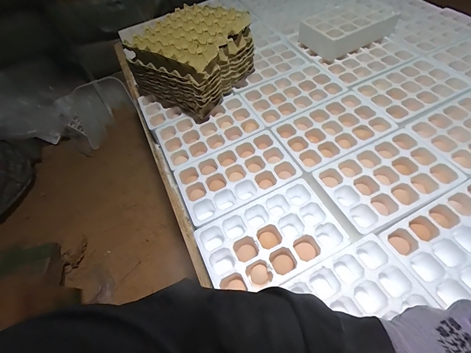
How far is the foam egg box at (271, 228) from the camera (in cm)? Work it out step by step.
Opposite edges: (209, 276), (332, 215)
Actual size ≈ 31.3 cm
Size in the image = sqrt((332 - 209)^2 + (276 - 215)^2) = 137 px
Focal length ≈ 230 px
Depth = focal length * actual size / size in the image = 230 * 31.3 / 137 = 52.5 cm
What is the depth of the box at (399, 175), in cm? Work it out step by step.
Opposite edges: (313, 173), (465, 179)
Actual size ≈ 37.3 cm
Size in the image = sqrt((465 - 313)^2 + (179 - 173)^2) = 152 px
Depth = focal length * actual size / size in the image = 230 * 37.3 / 152 = 56.4 cm
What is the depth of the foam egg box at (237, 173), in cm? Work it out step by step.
Opposite edges: (184, 201), (288, 154)
Actual size ≈ 30.8 cm
Size in the image = sqrt((288 - 184)^2 + (201 - 154)^2) = 114 px
Depth = focal length * actual size / size in the image = 230 * 30.8 / 114 = 62.1 cm
